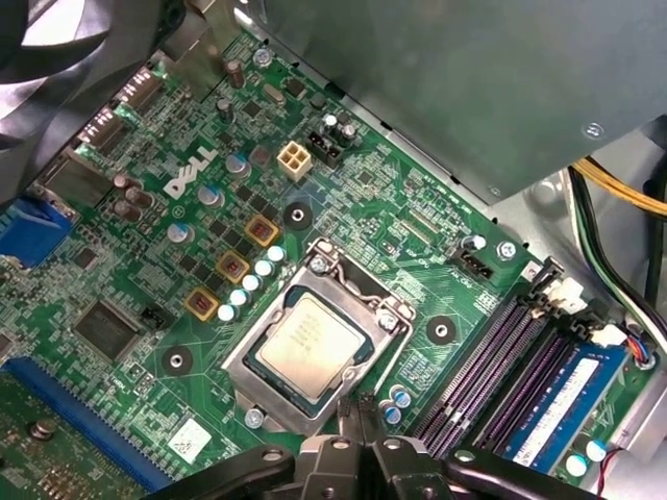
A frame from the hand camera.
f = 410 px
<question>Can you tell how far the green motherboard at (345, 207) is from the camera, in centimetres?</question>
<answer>Around 17.5 centimetres.</answer>
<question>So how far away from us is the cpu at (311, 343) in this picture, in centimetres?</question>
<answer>That's 16.1 centimetres.</answer>
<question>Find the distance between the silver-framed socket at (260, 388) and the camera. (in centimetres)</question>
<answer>That's 16.0 centimetres.</answer>
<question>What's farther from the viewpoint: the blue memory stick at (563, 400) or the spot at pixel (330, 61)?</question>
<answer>The spot at pixel (330, 61) is farther.</answer>
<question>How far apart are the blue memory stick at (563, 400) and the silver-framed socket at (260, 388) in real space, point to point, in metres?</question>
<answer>Straight line: 0.113 metres.</answer>
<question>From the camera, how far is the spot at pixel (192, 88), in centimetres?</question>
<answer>I'd estimate 17.2 centimetres.</answer>
